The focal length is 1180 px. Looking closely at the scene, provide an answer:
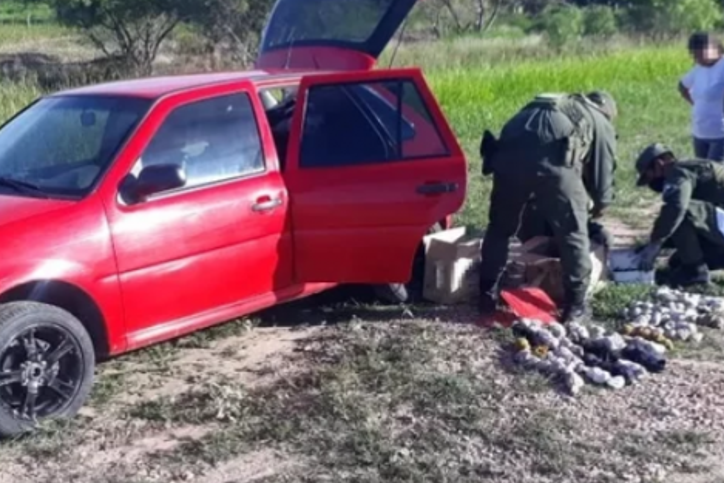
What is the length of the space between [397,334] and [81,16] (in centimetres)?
2703

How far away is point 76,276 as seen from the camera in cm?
559

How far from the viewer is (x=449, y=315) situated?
7250mm

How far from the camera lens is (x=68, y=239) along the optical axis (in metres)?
5.58

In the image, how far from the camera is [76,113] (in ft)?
21.6

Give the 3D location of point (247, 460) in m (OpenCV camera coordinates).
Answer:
(-0.50, 0.96, 5.20)

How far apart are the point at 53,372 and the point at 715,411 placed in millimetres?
3158

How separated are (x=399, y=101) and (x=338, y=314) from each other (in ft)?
4.50

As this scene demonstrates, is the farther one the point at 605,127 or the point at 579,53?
the point at 579,53

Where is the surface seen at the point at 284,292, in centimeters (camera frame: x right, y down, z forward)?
(-44, 29, 670)

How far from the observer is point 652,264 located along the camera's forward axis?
304 inches

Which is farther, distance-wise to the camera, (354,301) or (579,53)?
(579,53)

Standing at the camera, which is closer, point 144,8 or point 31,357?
point 31,357

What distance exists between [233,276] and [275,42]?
2616mm

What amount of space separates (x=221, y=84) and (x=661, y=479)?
3.25m

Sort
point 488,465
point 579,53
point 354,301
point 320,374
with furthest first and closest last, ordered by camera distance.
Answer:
1. point 579,53
2. point 354,301
3. point 320,374
4. point 488,465

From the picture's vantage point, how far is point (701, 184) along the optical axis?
7.83 meters

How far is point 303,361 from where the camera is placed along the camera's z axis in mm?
6478

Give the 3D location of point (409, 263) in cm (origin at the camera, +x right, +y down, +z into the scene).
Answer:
(28, 13, 684)

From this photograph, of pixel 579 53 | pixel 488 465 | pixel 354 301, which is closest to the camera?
pixel 488 465

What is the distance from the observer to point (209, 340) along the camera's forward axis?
6889 mm

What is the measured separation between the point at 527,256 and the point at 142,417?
9.50 ft

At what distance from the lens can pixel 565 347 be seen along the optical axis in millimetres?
6402
